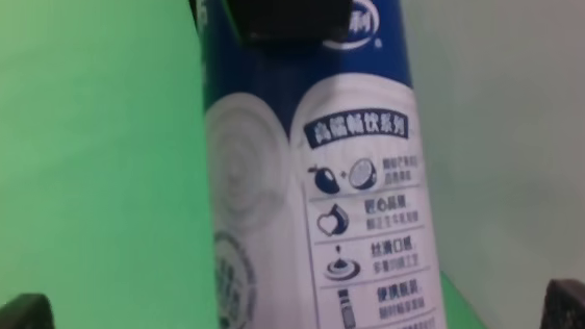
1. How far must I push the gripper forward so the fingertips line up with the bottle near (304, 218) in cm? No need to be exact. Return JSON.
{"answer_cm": 1}
